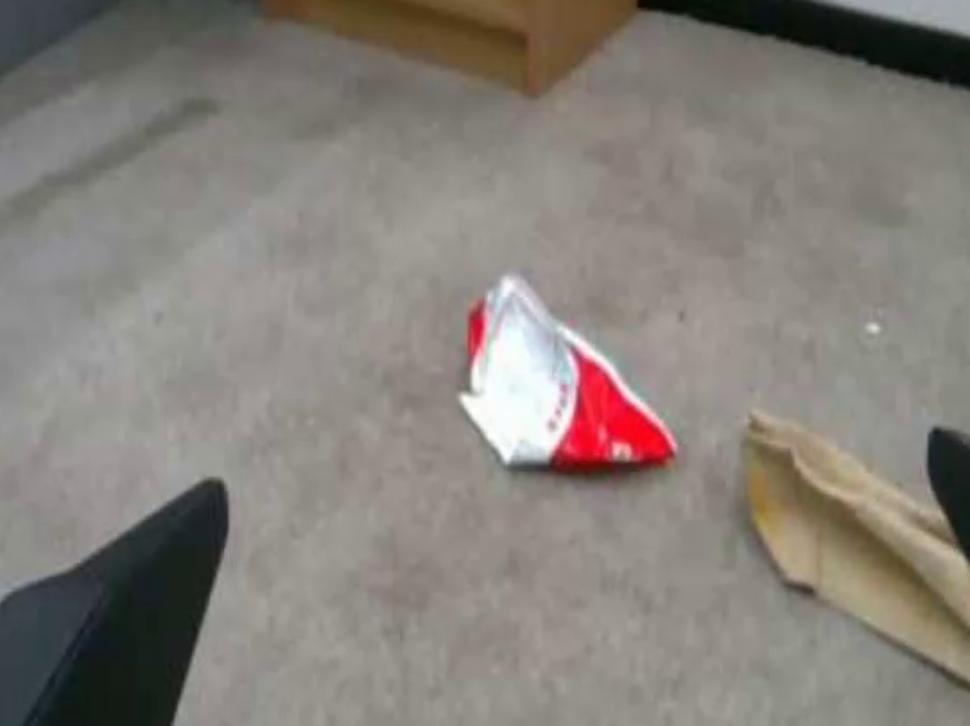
- How long do you think the red-and-white snack packet located at column 556, row 388 is? [centimetres]
- 14.1 centimetres
- how wide would u say the red-and-white snack packet located at column 556, row 388 is
[centimetres]
- 9.8 centimetres
